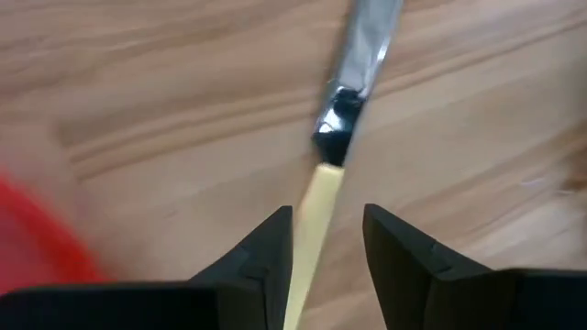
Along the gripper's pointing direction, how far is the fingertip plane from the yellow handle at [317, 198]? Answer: That'd be 0.011 m.
